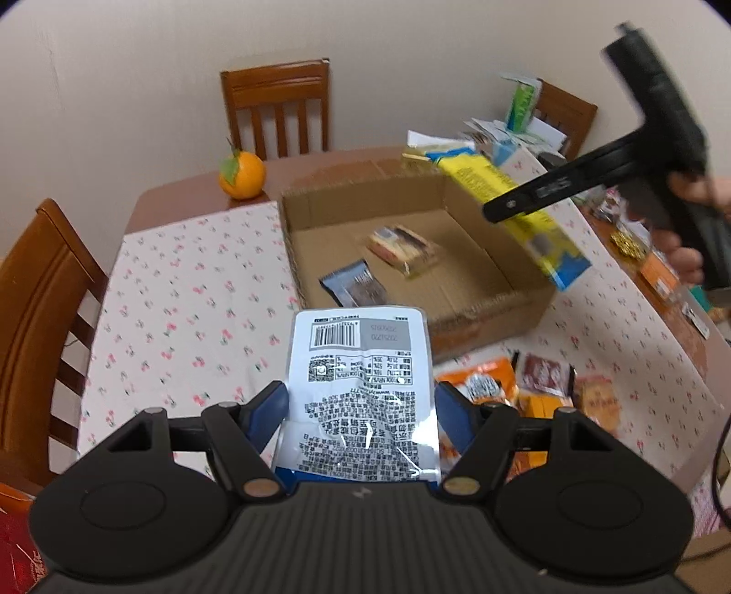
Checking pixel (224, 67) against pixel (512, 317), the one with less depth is pixel (512, 317).
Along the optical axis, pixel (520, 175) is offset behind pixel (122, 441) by 49.5 cm.
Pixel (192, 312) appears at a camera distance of 36.2 cm.
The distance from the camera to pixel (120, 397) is 28.2 cm.
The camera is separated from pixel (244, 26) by 81.2 cm.
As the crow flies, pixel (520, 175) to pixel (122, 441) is 67.9 cm.
